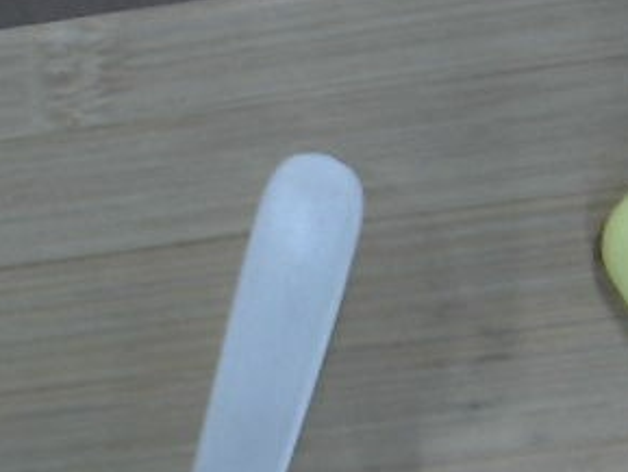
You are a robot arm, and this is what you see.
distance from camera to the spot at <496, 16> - 176 mm
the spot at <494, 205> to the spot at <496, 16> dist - 33 mm
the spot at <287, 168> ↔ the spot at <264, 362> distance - 32 mm
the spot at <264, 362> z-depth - 170 mm
